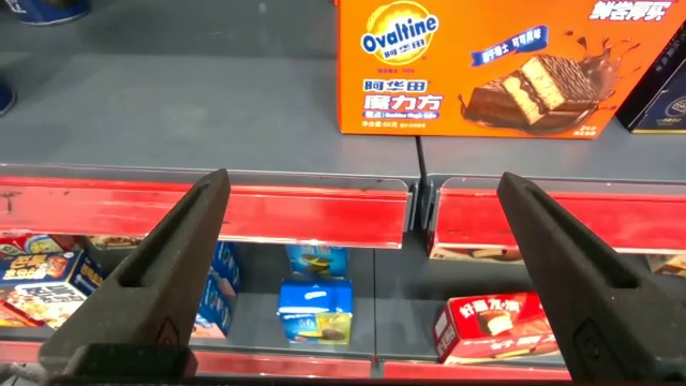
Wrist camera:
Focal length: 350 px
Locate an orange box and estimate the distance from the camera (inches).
(x=488, y=64), 8 inches

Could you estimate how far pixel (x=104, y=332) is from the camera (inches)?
3

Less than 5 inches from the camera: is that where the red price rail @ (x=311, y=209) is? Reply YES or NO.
NO

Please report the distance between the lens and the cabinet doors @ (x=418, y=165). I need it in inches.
Not in this picture

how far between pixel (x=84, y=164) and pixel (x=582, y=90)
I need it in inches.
13

